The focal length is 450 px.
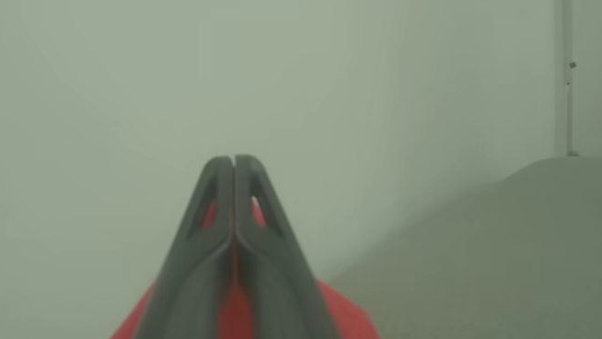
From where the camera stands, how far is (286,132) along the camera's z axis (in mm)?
746

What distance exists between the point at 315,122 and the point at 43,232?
1.439 ft

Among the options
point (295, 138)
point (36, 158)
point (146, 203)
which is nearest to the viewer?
point (36, 158)

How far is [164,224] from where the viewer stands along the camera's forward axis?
2.119 ft

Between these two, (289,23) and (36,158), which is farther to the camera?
(289,23)

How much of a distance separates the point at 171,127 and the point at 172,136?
0.045ft

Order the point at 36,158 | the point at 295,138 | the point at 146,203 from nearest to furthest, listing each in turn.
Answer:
the point at 36,158 → the point at 146,203 → the point at 295,138

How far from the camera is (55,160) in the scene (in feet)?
1.721

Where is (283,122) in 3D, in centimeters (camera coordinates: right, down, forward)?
(-2.7, -7.8, 74.7)

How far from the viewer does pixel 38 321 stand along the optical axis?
0.538 m

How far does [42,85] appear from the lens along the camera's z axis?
0.500m

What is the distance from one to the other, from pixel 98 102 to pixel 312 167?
1.168 ft

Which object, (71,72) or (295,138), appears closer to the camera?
(71,72)

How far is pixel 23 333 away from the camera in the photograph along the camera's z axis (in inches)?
20.73

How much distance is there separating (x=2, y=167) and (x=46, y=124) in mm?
70

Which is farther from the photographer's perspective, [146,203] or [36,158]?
[146,203]

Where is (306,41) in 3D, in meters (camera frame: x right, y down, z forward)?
(0.011, -0.215, 0.747)

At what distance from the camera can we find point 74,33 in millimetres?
515

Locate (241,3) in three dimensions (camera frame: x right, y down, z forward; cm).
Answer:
(-8.9, -25.7, 67.3)

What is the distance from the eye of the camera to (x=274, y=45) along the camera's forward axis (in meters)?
0.724

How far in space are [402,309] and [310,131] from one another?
0.299m

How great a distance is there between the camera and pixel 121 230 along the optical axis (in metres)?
0.602

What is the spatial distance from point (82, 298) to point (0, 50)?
332mm
